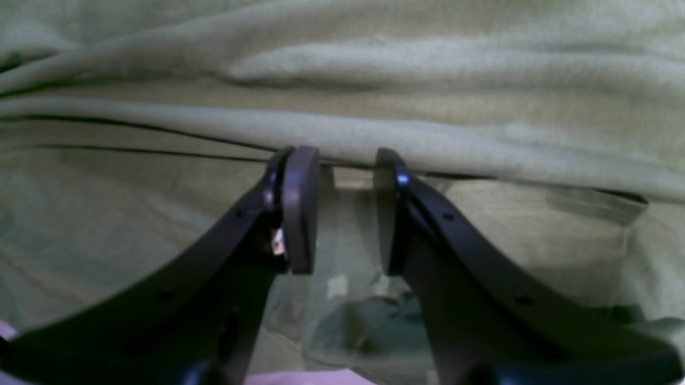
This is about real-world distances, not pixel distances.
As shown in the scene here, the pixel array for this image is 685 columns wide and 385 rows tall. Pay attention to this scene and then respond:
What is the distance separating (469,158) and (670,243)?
0.111 metres

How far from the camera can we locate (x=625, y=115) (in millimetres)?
141

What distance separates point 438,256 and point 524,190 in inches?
3.90

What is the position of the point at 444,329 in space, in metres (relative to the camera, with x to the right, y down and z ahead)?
(0.026, 0.035, 0.075)

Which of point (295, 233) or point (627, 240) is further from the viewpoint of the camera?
point (627, 240)

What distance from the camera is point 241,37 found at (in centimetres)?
15.3

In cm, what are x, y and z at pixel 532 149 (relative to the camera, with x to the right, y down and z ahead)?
(9.2, -2.1, 14.2)

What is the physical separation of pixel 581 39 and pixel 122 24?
24.4cm

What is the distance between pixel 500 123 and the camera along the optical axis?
15.0 cm

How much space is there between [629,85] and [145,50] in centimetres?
24.2

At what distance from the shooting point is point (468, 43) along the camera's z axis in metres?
0.147

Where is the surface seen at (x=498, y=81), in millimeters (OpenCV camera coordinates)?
(77, -56, 145)

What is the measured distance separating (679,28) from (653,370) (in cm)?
18.0

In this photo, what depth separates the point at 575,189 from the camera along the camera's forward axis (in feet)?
0.474

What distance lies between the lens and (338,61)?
0.149m

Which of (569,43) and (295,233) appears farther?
(569,43)

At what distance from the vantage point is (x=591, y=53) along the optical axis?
140mm

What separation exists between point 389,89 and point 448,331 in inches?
4.69

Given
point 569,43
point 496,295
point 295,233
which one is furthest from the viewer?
point 569,43

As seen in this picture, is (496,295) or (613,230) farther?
(613,230)

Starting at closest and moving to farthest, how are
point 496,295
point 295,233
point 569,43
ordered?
1. point 496,295
2. point 295,233
3. point 569,43

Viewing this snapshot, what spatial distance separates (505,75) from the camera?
0.472 ft

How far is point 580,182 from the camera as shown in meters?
0.141
